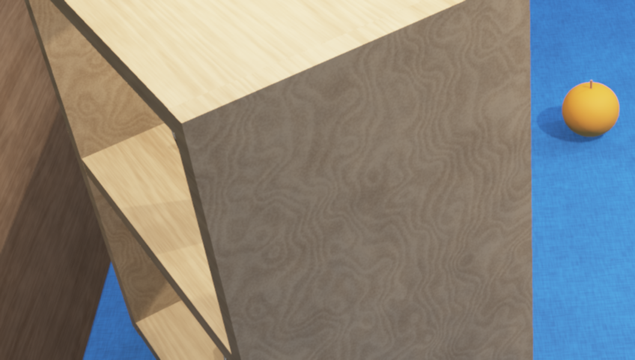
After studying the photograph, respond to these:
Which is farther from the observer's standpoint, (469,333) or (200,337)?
(200,337)

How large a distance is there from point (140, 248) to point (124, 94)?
0.540ft

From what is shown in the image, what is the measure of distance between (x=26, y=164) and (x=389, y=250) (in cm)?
93.7

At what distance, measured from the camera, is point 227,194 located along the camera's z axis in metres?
0.637

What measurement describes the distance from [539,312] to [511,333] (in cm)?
17.8

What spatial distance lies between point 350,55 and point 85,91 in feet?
1.139

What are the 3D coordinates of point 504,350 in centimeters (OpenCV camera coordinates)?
(14.9, 13.6, 86.7)

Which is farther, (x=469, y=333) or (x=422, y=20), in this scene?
(x=469, y=333)

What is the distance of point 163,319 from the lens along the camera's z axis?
1.061 metres

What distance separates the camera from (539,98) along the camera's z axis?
130.1 cm

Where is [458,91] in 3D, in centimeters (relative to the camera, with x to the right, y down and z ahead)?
(9.1, -5.7, 69.6)

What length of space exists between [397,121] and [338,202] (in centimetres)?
6.3

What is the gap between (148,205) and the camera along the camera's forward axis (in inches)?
34.44

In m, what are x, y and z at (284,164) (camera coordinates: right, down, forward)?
(-0.020, -0.009, 0.649)

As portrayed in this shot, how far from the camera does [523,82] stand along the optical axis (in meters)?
0.725

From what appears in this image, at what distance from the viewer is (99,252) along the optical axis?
1.840 metres

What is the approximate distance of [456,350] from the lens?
0.833 metres

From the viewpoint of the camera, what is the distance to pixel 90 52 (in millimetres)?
893

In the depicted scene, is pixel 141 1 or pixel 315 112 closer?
pixel 315 112

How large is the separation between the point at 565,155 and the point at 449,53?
570 millimetres

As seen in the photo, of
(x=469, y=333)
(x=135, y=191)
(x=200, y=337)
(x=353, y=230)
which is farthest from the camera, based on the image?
(x=200, y=337)

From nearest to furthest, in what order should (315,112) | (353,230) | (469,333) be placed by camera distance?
(315,112)
(353,230)
(469,333)

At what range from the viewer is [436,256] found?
0.765 metres
